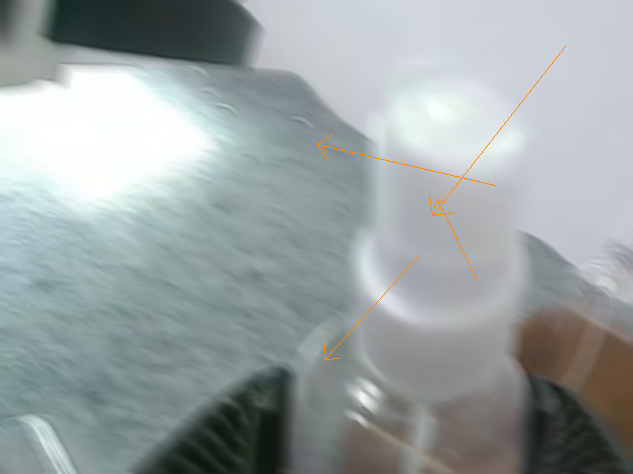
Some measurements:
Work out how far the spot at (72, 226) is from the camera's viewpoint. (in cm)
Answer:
41.2 centimeters.
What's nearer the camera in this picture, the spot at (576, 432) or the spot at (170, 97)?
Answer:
The spot at (576, 432).
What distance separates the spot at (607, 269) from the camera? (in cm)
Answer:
28.5 centimeters.
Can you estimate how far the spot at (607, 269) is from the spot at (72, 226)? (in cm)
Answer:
28.8 centimeters.
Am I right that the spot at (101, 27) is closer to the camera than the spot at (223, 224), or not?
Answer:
Yes.
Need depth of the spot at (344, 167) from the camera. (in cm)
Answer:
58.4 centimeters.
